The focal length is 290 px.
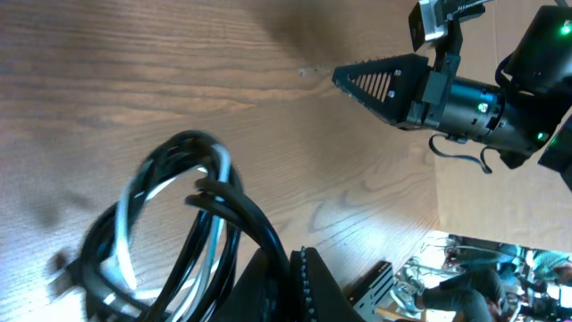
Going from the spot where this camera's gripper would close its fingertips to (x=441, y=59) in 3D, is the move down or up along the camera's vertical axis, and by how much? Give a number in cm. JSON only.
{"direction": "up", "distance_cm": 12.3}

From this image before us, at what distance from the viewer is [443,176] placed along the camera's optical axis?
87.9 cm

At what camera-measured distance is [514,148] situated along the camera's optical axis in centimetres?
27.1

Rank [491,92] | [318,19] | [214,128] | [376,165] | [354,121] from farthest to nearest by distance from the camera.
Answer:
[376,165], [354,121], [318,19], [214,128], [491,92]

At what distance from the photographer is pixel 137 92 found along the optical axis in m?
0.299

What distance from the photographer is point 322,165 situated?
0.509 metres

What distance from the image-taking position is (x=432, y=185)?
2.864 feet

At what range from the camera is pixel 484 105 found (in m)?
0.262

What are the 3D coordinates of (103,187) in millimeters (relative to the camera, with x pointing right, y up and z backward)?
(-180, -25, -280)

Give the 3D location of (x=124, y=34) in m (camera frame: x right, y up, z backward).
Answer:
(-0.165, 0.128, -0.290)

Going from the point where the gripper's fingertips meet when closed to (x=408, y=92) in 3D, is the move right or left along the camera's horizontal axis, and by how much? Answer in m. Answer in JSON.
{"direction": "right", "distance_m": 0.115}

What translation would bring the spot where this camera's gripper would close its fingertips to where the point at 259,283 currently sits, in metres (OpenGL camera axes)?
(-0.006, 0.004, 0.026)

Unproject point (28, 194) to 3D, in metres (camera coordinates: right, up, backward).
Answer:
(-0.219, -0.028, -0.242)

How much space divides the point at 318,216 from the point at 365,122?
0.230m

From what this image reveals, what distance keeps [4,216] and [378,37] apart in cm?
67.0

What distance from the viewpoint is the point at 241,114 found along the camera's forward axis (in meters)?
0.391

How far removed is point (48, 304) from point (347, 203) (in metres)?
0.452

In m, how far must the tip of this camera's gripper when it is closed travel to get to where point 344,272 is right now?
0.515

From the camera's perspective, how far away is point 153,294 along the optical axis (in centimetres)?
31.4

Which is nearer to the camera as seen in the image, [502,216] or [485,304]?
[502,216]

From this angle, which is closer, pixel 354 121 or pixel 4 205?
pixel 4 205

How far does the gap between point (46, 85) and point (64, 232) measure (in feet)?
0.428

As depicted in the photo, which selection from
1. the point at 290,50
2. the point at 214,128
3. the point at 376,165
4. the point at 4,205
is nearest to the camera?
the point at 4,205

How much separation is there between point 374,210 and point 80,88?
562mm

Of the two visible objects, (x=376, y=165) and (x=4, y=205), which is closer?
(x=4, y=205)

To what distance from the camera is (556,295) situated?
6.155 ft

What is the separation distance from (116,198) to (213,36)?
0.219 metres
